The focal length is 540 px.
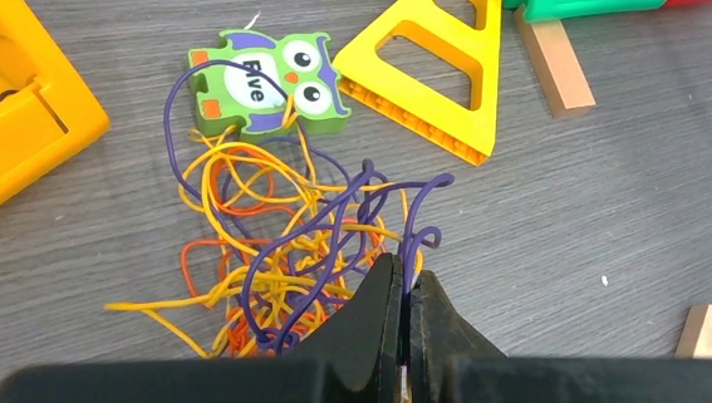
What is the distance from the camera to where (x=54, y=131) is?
0.213 metres

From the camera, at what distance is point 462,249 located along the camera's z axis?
0.280 meters

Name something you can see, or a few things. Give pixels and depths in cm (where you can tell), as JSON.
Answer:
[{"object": "owl tile", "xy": [263, 79], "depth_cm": 26.1}, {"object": "purple cable", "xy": [411, 216]}]

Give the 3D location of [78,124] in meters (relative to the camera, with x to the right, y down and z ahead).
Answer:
(-0.103, -0.029, 0.216)

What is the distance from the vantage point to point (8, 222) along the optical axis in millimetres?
231

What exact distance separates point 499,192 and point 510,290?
5.5 cm

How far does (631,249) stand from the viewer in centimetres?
31.0

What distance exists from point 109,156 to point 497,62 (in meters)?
0.206

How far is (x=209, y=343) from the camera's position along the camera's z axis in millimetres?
234

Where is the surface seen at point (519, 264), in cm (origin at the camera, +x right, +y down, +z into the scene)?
(8.9, 3.4, 28.6)

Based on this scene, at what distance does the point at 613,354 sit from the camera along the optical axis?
285 mm

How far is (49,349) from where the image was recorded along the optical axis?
8.64 inches

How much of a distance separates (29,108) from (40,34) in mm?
26

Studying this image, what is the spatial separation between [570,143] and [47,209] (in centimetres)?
27.5

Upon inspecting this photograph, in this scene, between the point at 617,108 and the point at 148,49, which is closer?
the point at 148,49

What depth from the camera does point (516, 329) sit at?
273 millimetres

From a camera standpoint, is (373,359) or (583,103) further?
(583,103)

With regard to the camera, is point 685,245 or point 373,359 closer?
point 373,359
